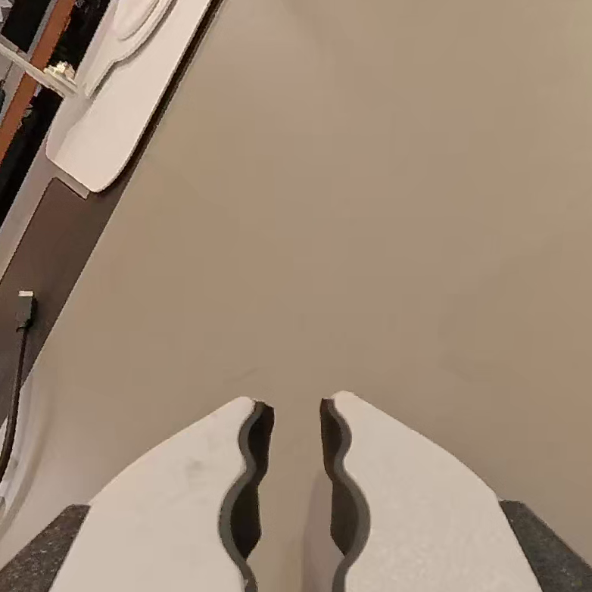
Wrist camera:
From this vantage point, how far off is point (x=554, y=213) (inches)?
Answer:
Somewhere near 5.8 in.
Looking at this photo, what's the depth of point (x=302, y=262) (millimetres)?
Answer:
208 mm.
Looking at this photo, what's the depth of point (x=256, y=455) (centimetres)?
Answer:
Approximately 11.5 cm.
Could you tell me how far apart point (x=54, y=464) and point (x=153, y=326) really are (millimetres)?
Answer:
Close to 85 mm.
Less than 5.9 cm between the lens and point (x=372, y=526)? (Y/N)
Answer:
N
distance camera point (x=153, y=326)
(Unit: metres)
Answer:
Point (x=153, y=326) sits about 0.263 m away.
